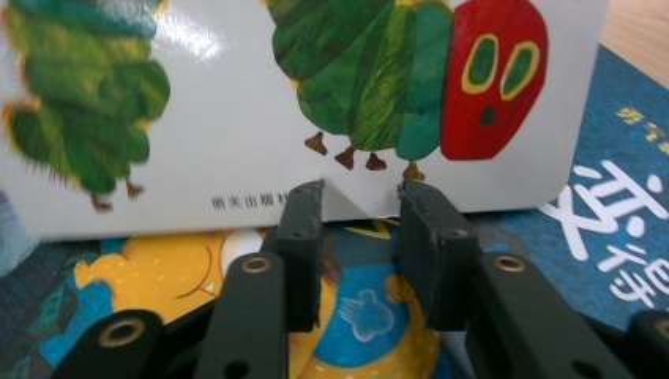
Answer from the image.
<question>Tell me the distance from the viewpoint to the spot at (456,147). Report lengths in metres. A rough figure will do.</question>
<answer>Its depth is about 0.09 metres.</answer>
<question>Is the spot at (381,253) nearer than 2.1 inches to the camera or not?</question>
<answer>nope</answer>
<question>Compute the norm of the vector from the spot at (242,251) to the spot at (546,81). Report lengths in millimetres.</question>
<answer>Estimated: 99 millimetres.</answer>
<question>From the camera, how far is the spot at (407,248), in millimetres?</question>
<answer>The camera is 86 millimetres from the spot at (407,248).</answer>
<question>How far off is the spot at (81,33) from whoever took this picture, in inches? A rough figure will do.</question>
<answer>Depth: 3 inches.</answer>
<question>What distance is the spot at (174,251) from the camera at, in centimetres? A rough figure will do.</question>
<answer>That's 12 centimetres.</answer>
